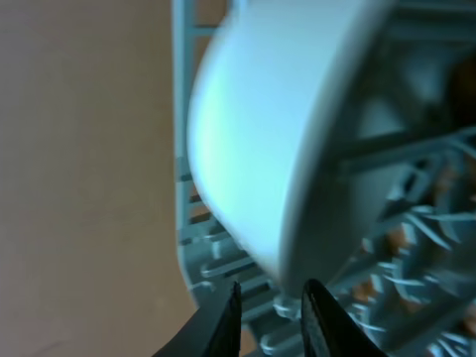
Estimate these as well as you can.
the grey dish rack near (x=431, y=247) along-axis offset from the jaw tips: 3 inches
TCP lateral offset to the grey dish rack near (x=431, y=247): Right: 4 inches
